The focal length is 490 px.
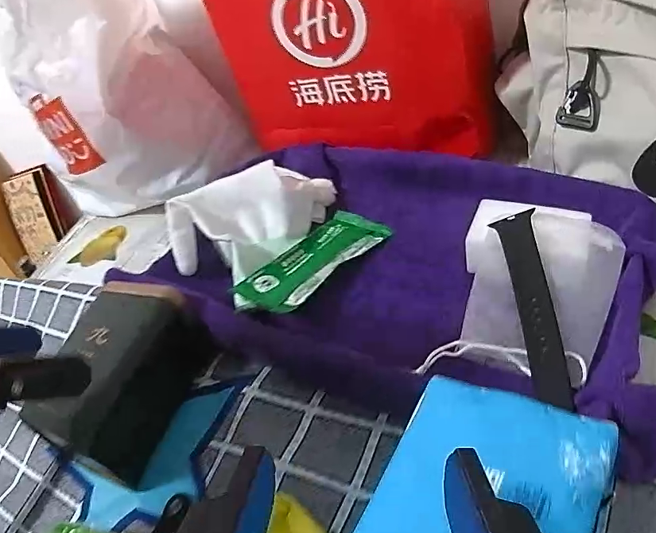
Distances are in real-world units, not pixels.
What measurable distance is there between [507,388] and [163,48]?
44.7cm

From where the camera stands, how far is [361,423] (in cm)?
26.4

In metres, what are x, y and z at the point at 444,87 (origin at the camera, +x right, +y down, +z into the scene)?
(0.090, -0.147, 0.369)

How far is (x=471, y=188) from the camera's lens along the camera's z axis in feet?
1.233

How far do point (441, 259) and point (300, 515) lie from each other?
20.5 cm

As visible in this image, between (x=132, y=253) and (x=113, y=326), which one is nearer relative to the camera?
(x=113, y=326)

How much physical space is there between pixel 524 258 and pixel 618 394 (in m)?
0.109

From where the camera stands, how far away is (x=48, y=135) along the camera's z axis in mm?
462

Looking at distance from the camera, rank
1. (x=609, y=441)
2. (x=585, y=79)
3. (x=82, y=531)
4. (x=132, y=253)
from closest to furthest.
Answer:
(x=609, y=441), (x=82, y=531), (x=585, y=79), (x=132, y=253)

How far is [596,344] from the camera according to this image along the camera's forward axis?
0.793 ft

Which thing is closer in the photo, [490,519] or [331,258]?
[490,519]

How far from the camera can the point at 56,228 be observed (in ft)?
2.814

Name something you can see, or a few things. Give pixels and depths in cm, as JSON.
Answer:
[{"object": "rumpled purple fleece towel", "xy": [429, 240], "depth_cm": 36.1}, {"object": "crumpled white cloth", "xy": [242, 212], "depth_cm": 38.1}, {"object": "red paper carrier bag", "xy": [350, 17], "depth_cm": 35.9}, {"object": "flat green wipes packet", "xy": [310, 264], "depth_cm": 35.1}, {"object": "black rubber watch strap", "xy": [533, 304], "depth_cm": 26.3}]

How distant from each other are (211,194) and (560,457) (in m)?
0.309

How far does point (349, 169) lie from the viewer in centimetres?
43.8

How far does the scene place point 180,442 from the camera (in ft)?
0.945

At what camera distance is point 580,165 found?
0.329 meters

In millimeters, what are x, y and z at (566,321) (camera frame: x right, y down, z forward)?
(135, 28, 253)
